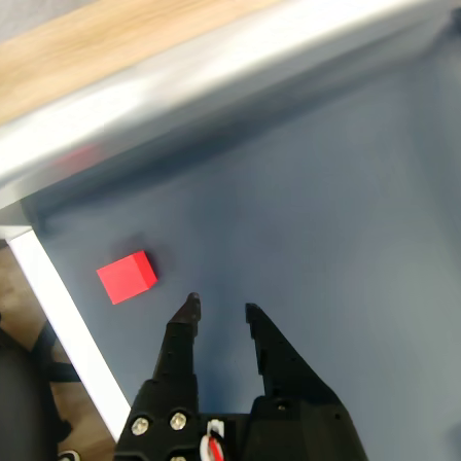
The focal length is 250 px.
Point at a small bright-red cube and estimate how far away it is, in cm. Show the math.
Position in the image: (129, 277)
Endpoints: (120, 258), (136, 294)
Size in the image = √((136 − 120)² + (294 − 258)²) = 39 px
Real size ≈ 3.0 cm
Depth = focal length × real size / size in the image = 250 × 3.0 / 39 = 19.2 cm
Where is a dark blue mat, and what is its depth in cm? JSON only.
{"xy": [348, 205], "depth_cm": 23.6}
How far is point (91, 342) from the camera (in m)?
0.23
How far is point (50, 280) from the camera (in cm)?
22.3
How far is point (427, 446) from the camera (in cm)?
24.7
